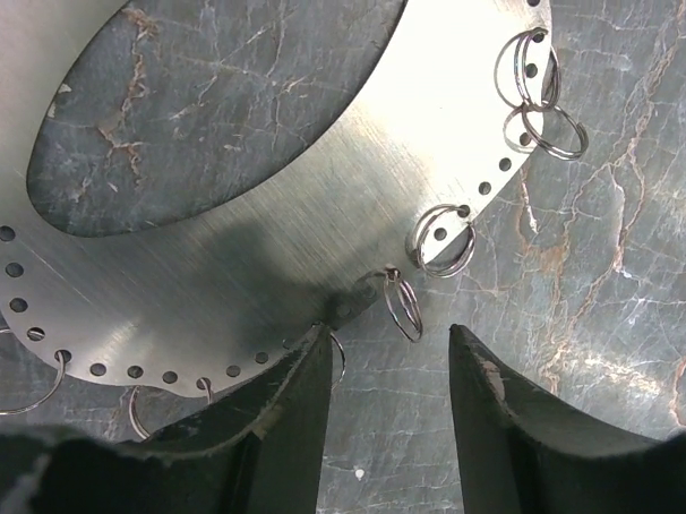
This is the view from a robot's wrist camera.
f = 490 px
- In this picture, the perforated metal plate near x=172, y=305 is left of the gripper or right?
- Left.
